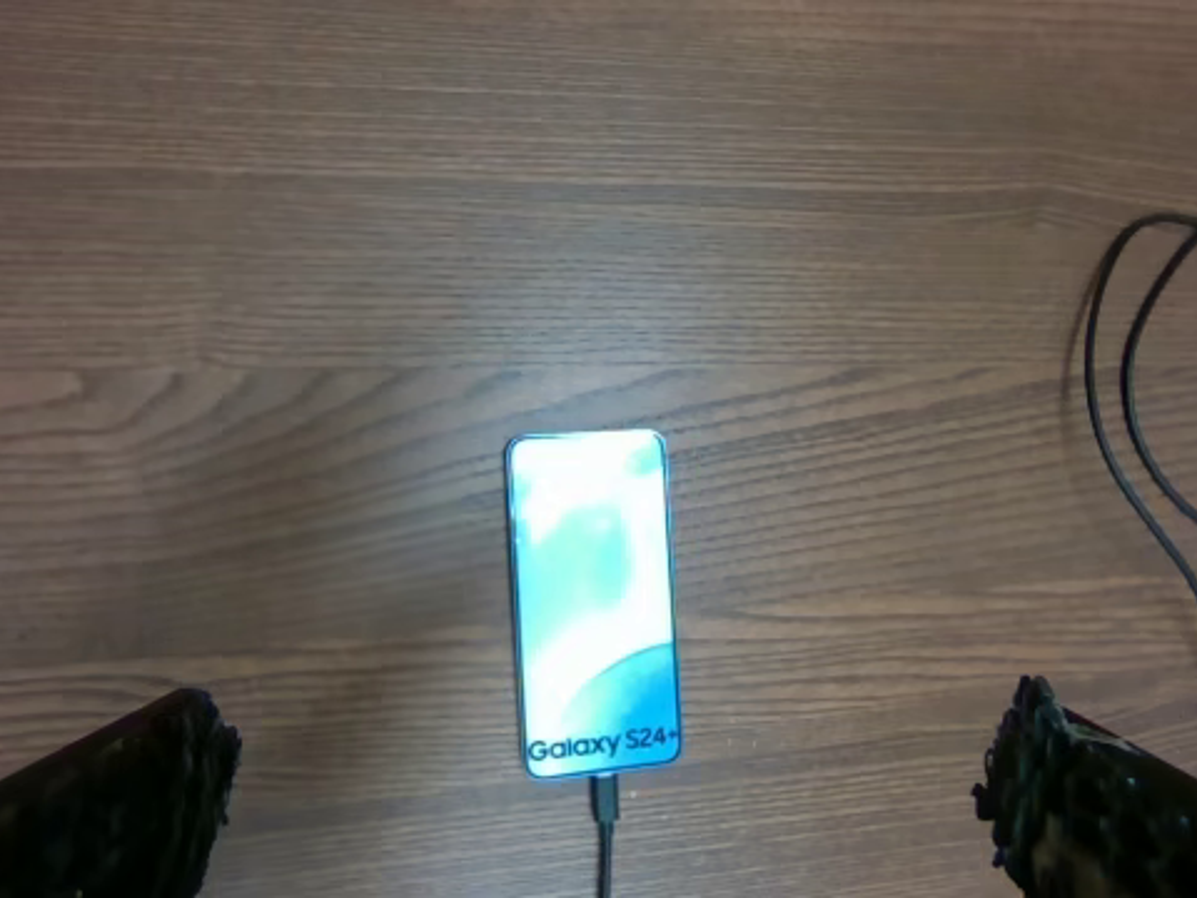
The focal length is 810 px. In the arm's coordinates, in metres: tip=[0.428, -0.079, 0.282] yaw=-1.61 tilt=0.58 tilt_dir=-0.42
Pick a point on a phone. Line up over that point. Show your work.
Phone: pixel (589, 490)
Going straight down, the gripper lands at: (470, 569)
Gap right in the image ≈ 0.054 m
Gap up in the image ≈ 0.037 m
Image right, in the arm's axes = (cos(yaw), sin(yaw)) = (cos(-1.61), sin(-1.61)) = (-0.039, -0.999)
Image up, in the arm's axes = (-sin(yaw), cos(yaw)) = (0.999, -0.039)
Move = gap right × image right + gap up × image up = 0.054 × (-0.039, -0.999) + 0.037 × (0.999, -0.039) = (0.035, -0.055) m
Goal = tip + move = (0.428, -0.079) + (0.035, -0.055) = (0.463, -0.134) m
Distance to move = √(0.035² + (-0.055)²) = 0.065 m
Lined up already (within 0.02 m)? 0.065 ≥ 0.02, so no
